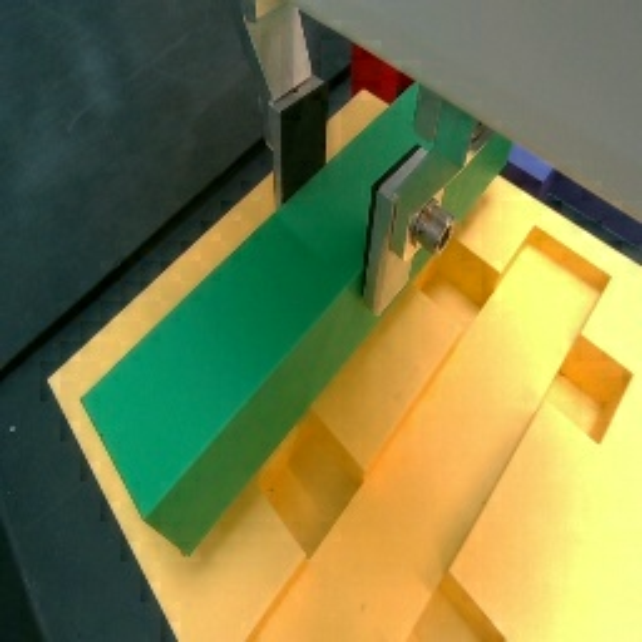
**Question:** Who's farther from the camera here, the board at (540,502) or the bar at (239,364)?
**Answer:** The board is further away.

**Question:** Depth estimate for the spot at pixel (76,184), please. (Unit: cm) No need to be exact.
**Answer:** It's 26cm away.

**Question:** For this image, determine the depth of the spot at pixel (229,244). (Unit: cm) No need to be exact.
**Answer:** Estimated at 21cm.

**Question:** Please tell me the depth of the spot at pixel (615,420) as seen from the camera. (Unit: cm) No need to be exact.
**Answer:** Somewhere near 16cm.

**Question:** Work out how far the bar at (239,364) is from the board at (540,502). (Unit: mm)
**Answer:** Around 120mm, point to point.

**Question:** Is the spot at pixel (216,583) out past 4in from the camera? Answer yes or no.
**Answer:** Yes

